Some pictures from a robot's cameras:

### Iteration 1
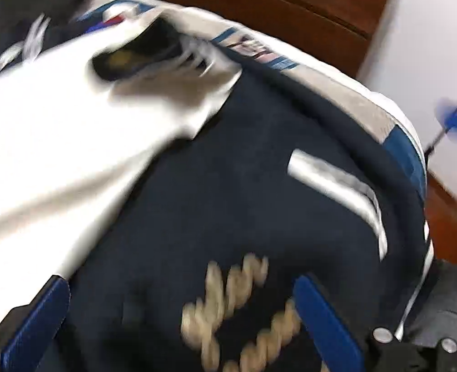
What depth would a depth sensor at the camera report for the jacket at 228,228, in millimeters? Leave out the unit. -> 186
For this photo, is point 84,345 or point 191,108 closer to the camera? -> point 84,345
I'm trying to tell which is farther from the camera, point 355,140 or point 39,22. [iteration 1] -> point 39,22
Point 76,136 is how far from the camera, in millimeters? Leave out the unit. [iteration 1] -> 189

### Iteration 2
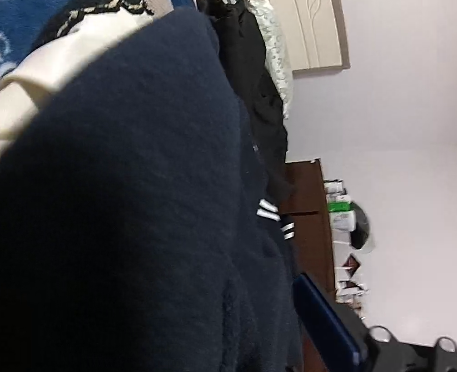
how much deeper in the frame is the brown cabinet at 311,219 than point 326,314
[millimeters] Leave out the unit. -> 1146
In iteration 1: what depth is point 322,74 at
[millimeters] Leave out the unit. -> 414
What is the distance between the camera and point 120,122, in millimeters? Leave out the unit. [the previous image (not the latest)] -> 203
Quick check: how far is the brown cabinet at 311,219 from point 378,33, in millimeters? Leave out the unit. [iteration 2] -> 1333
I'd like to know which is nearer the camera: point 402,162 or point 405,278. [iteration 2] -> point 405,278
